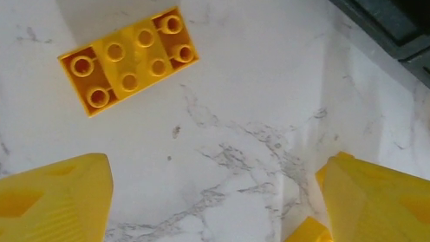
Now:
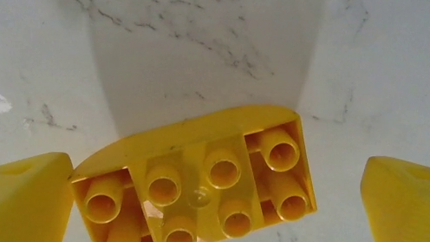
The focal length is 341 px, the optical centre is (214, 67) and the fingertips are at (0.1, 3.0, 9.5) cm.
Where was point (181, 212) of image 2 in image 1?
[127, 70]
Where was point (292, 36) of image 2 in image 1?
out of view
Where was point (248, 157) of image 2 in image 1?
[157, 31]
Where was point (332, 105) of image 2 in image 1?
[199, 13]
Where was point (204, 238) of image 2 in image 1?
[142, 82]
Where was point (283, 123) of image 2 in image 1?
[171, 10]
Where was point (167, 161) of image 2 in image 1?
[114, 38]
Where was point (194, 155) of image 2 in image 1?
[128, 33]
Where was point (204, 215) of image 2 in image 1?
[139, 69]
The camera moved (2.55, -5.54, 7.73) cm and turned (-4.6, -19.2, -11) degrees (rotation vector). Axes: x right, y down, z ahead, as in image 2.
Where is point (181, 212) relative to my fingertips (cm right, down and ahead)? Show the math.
Match in image 1: (127, 70)
Lens distortion: small
Without the rotation = (127, 70) rotated by (4.6, 19.2, 11) degrees = (246, 37)
Parallax in y = 37 − 212 = -175 px
Pixels from centre = 37 − 67 = -30 px
Depth = (focal length × move down − pixels from centre × move ahead) ÷ parallax = (341 × (-5.54) − (-30) × 7.73) ÷ (-175) = (-1889.14 − (-231.9)) ÷ (-175) = -1657.24 ÷ (-175) = 9.5 cm
Right of the camera = (x − centre x) × depth ÷ focal length = (181 − 214) × 9.5 ÷ 341 = -0.9 cm
Down from the camera = (y − centre y) × depth ÷ focal length = (212 − 67) × 9.5 ÷ 341 = 4.0 cm
Offset = (right, down, depth) − fingertips = (-0.9, 4.0, 9.5) − (0.1, 3.0, 9.5) = (-1.0, 1.0, 0.0) cm
Would the fingertips close on that exact spot? yes
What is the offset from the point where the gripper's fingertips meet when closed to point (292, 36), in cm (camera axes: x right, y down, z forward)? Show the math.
Match in image 1: out of view, so can't triangulate
Depth by eye ≈ 10.6 cm
Right of the camera = (x − centre x) × depth ÷ focal length = (292 − 214) × 10.6 ÷ 341 = 2.4 cm
Down from the camera = (y − centre y) × depth ÷ focal length = (36 − 67) × 10.6 ÷ 341 = -1.0 cm
Offset = (right, down, depth) − fingertips = (2.4, -1.0, 10.6) − (0.1, 3.0, 9.5) = (2.3, -4.0, 1.1) cm
Would the fingertips close on that exact spot? no
